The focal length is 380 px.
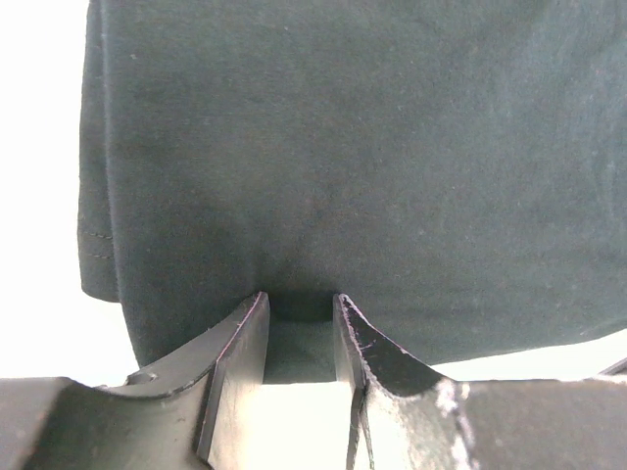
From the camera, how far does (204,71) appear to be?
11.3 cm

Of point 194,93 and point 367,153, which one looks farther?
point 367,153

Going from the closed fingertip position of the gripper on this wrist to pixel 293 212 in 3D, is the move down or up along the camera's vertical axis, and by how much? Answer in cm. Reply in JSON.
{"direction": "up", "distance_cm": 3.4}

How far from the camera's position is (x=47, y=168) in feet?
0.360

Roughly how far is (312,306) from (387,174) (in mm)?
59

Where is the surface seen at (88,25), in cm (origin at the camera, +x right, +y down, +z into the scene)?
(-6.2, -5.7, 10.1)

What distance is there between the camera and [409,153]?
0.148m

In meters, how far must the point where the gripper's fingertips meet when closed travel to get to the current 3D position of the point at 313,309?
0.007

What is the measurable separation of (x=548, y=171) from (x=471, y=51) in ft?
0.227

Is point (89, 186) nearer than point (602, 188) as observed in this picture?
Yes

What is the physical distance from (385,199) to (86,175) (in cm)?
10.2

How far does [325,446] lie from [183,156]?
0.171 m

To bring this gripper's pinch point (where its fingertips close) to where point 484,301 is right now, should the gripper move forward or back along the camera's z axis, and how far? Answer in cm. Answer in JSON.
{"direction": "forward", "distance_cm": 3.3}

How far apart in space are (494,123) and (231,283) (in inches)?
4.90

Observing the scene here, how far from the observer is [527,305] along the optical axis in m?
0.196

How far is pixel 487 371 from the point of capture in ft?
0.690

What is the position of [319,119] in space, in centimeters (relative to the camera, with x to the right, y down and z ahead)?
(0.0, -4.0, 13.0)

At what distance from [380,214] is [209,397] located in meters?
0.100

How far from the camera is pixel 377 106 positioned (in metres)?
0.137

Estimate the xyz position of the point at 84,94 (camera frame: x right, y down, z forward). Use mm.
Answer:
(-66, -41, 106)

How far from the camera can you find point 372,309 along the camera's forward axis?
157 mm

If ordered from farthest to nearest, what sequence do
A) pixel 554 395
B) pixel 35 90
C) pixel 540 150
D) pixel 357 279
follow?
pixel 540 150
pixel 357 279
pixel 35 90
pixel 554 395

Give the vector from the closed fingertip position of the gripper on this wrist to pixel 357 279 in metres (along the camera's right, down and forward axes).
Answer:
(0.023, -0.008, 0.001)

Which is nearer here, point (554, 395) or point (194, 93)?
point (554, 395)

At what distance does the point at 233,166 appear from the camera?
0.414 ft

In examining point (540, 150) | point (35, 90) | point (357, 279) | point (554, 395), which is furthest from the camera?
point (540, 150)

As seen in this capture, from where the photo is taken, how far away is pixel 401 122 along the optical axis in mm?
143
